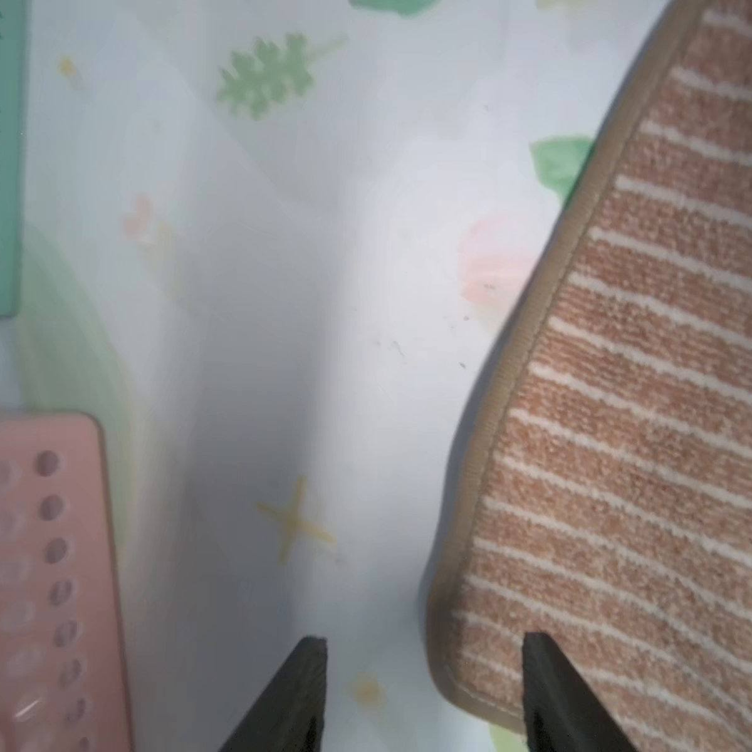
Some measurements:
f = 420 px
**How much should the claw move across and up or down to aim at the brown striped dishcloth at column 748, row 499?**
8.8 cm right / 1.1 cm up

**The brown striped dishcloth at column 748, row 499: still ahead of the fingertips after they advance 1 cm in the direction they face? Reply YES or NO.**
YES

